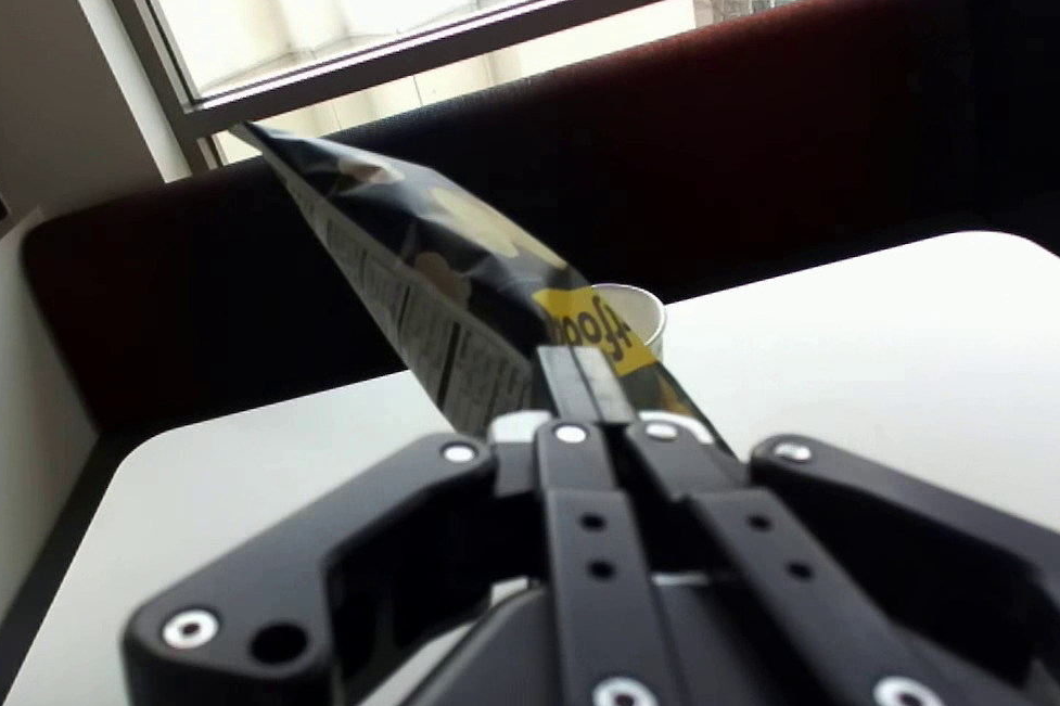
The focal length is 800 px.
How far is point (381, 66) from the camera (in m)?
1.189
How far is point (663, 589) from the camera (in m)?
0.095
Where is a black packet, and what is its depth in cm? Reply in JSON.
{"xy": [473, 255], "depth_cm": 18.4}
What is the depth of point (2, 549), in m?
0.982
